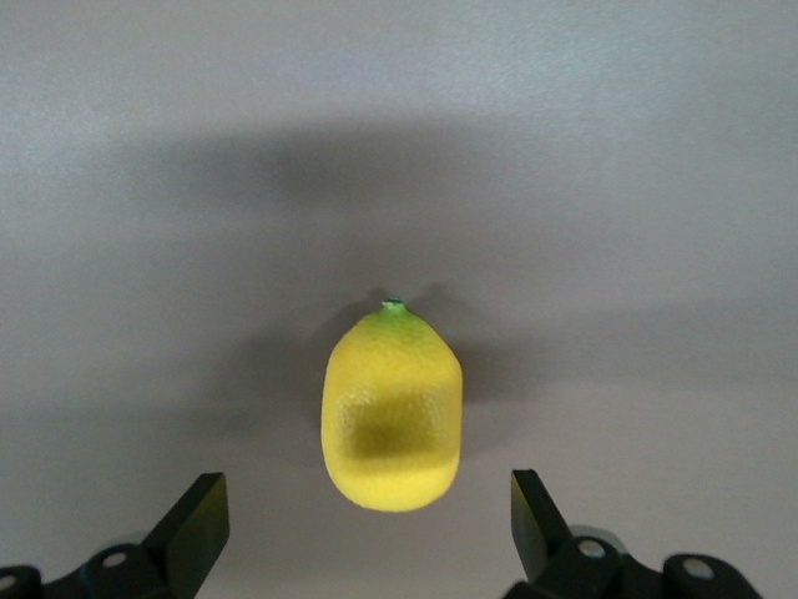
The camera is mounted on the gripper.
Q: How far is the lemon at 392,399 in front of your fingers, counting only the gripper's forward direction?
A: 1.9cm
